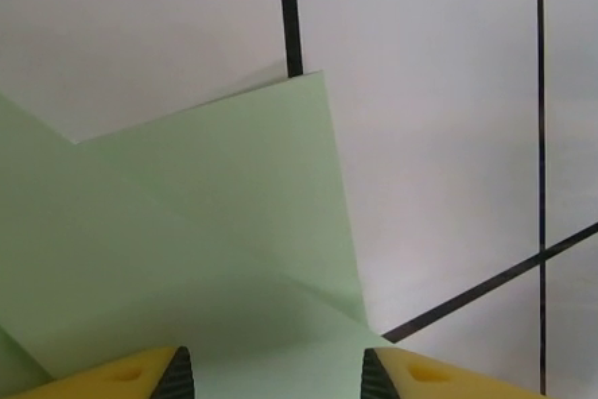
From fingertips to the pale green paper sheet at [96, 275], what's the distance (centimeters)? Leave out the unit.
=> 3.5
